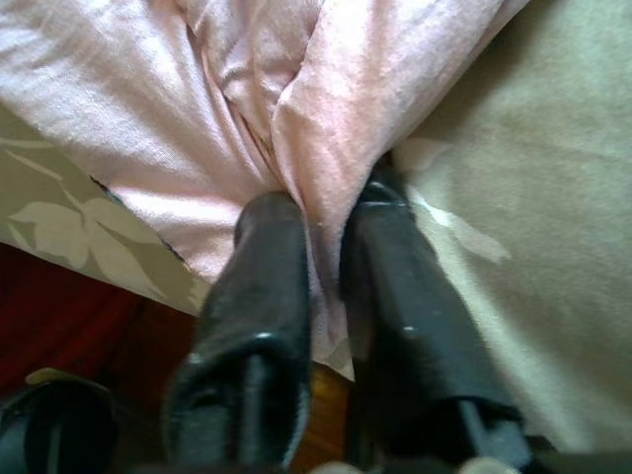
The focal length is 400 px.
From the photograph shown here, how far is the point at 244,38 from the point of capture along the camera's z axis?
0.087 metres

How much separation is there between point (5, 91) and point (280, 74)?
7.3 centimetres

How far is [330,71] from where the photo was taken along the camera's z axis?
0.074 meters

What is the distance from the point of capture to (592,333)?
0.080 meters

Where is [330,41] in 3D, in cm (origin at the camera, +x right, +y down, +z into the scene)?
(0.3, -3.6, 7.3)

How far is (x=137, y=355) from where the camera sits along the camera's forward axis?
80.1 cm

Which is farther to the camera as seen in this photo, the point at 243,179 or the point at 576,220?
the point at 243,179

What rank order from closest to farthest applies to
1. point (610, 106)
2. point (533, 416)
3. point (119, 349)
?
point (610, 106) < point (533, 416) < point (119, 349)

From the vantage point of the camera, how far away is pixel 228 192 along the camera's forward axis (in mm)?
104

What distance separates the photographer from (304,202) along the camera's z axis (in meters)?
0.082

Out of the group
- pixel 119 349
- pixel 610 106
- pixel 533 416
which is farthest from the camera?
pixel 119 349

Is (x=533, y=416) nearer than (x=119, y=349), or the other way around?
(x=533, y=416)

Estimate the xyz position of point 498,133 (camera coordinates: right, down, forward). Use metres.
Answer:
(0.038, -0.020, 0.079)

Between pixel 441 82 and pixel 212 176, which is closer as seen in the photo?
pixel 441 82

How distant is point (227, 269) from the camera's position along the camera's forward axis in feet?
0.213

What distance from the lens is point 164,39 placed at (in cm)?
9.3

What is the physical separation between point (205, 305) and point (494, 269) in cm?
6.1

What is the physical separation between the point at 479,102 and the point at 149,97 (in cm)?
7.7

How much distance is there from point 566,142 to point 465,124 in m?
0.019

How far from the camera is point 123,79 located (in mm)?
97

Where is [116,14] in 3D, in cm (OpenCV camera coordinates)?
(-4.6, -5.2, 9.2)

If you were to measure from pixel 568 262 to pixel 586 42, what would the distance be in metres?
0.042

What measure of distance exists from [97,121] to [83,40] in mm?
19
